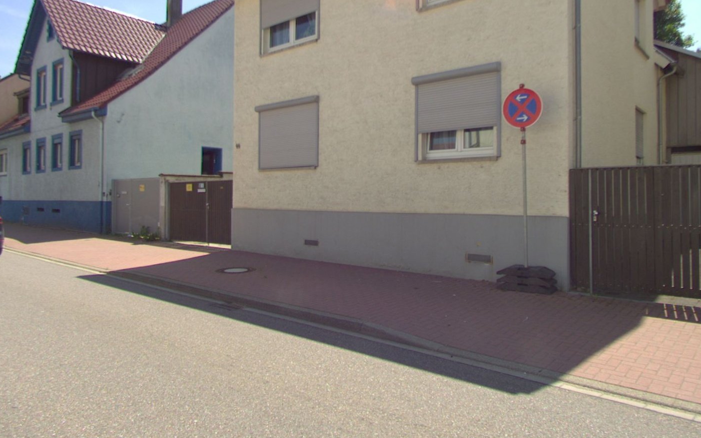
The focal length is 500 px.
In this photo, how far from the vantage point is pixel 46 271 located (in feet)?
34.0

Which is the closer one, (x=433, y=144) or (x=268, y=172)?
(x=433, y=144)

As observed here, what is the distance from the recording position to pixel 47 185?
2087cm

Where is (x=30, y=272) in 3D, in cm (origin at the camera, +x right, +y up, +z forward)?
(-654, -106, 1016)

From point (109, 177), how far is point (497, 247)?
47.8 feet

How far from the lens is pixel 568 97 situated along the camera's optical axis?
732 cm

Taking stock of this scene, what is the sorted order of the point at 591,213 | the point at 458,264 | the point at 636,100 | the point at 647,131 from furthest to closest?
the point at 647,131
the point at 636,100
the point at 458,264
the point at 591,213

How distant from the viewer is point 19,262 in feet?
38.7

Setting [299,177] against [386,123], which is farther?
[299,177]

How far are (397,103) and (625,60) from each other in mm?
4918

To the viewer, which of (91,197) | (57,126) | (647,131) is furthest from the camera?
(57,126)

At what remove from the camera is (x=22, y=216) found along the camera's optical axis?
2312cm

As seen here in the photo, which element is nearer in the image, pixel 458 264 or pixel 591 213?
pixel 591 213

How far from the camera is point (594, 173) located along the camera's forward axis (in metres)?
7.15

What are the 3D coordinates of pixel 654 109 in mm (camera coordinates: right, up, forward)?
(7651, 2678, 12529)

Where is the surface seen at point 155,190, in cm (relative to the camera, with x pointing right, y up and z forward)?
(-618, 88, 1562)

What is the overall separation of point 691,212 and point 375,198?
506 centimetres

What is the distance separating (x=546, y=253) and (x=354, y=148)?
4199 millimetres

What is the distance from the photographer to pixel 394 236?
9363mm

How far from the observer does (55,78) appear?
20.5 m

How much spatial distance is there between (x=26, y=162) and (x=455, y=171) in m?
22.4

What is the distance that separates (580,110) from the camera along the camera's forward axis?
757 cm

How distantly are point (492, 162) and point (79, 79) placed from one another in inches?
705
